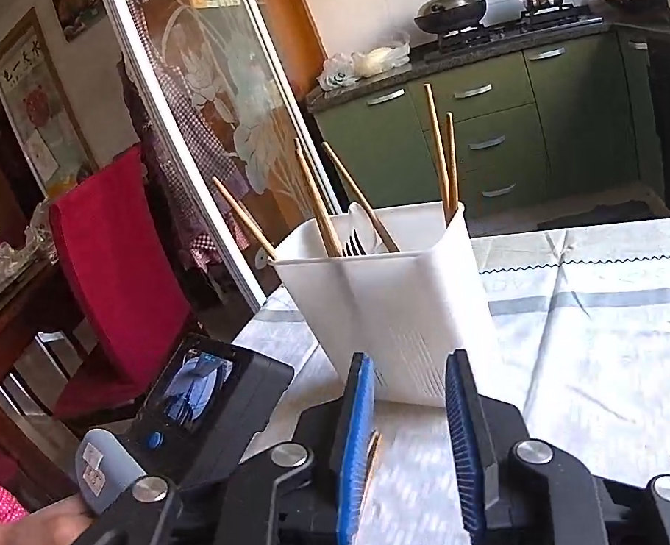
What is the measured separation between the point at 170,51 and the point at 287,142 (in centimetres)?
64.5

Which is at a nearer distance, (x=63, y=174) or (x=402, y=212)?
(x=402, y=212)

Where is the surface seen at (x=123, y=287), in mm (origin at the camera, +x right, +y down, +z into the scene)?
(-589, 45, 1159)

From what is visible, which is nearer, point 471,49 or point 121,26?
point 121,26

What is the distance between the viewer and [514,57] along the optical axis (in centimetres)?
147.6

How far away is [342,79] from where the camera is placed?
1.874m

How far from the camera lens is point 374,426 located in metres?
0.370

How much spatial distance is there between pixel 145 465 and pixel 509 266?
16.19 inches

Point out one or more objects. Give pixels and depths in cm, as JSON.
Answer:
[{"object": "holder", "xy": [393, 304], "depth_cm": 29.9}, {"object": "red chair", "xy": [120, 275], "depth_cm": 115.0}]

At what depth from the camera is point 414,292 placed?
0.280 metres

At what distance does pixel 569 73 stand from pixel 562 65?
0.047m

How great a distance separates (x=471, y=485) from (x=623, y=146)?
195.8 cm

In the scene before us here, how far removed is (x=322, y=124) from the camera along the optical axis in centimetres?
179.3

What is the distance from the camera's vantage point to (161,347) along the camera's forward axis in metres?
1.301

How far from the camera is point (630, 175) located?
5.287 ft

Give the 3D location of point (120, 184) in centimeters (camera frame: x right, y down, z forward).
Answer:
(-60.7, -23.8, 115.5)

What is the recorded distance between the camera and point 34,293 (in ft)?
4.754

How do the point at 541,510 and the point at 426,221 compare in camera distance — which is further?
the point at 426,221
